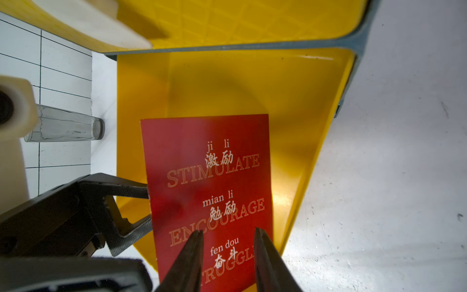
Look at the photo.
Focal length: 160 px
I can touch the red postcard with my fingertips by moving 1.6 centimeters left, 3.0 centimeters up and 3.9 centimeters forward.
